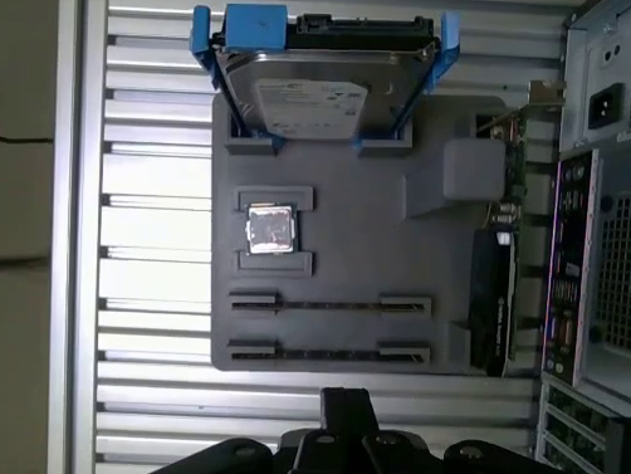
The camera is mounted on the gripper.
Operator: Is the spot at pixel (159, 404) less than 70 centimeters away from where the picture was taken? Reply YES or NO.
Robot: YES
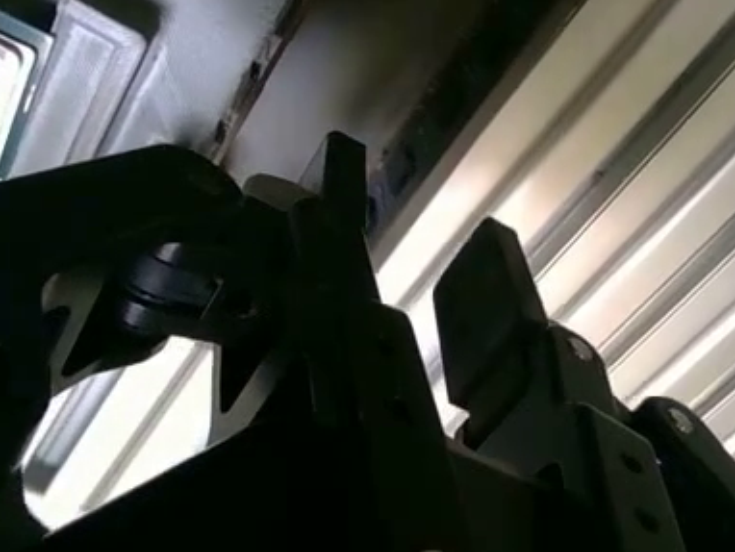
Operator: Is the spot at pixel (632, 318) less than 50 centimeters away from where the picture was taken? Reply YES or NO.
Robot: YES
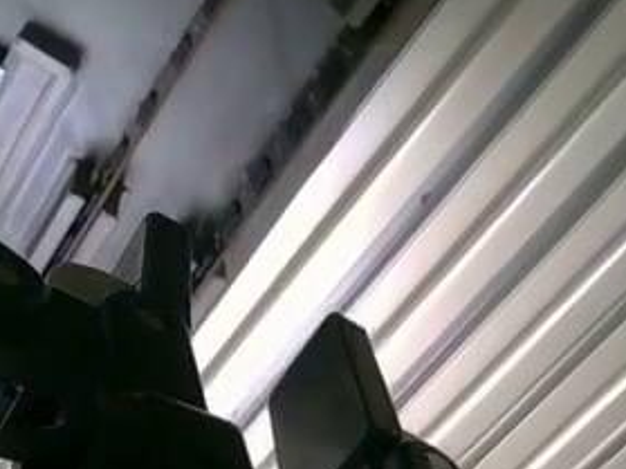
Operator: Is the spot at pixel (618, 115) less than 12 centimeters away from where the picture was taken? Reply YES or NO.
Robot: NO
